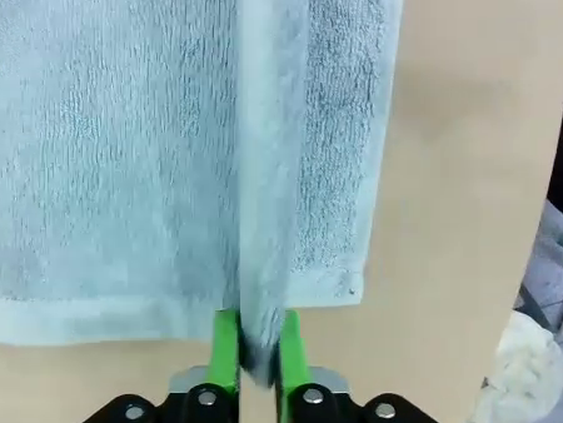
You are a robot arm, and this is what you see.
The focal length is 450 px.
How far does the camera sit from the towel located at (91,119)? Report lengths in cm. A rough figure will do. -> 15
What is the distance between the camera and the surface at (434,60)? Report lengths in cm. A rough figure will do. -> 17
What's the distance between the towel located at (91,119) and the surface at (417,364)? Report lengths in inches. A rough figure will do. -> 8
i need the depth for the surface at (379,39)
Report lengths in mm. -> 160
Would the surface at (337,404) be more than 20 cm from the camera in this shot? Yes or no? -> No
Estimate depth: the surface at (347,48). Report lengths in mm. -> 159
